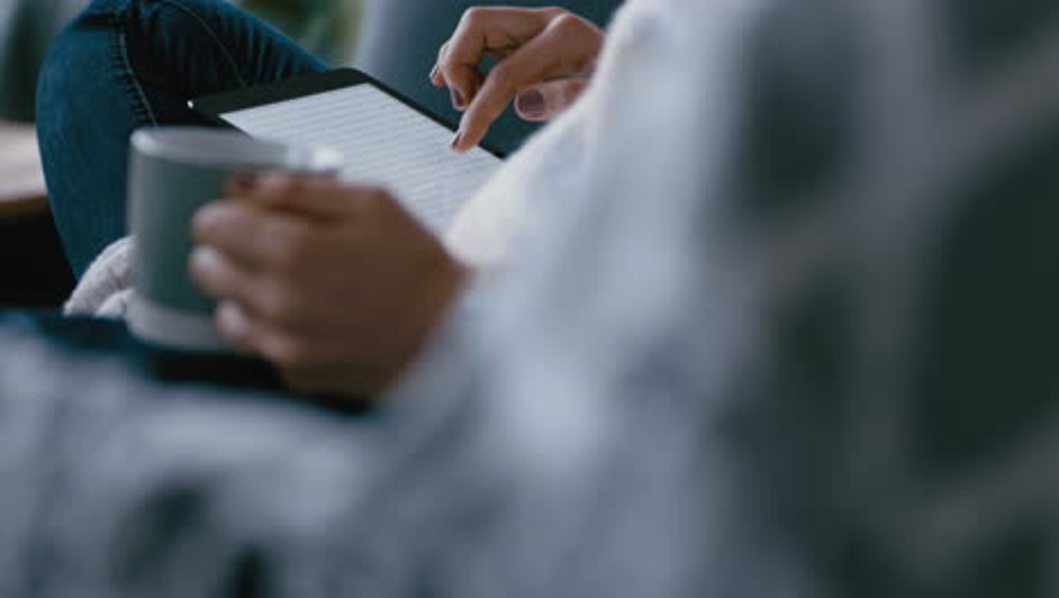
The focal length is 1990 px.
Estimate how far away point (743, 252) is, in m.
0.779
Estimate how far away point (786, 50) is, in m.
0.780
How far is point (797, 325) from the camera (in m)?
0.778
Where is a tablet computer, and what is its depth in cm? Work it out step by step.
Location: (363, 137)
Edge pixels: (197, 98), (485, 180)
Apparent size = sqrt((485 - 197)**2 + (180 - 98)**2) = 299 px
Real size ~ 19.0 cm
Depth = focal length * real size / apparent size = 1990 * 19.0 / 299 = 126.5 cm
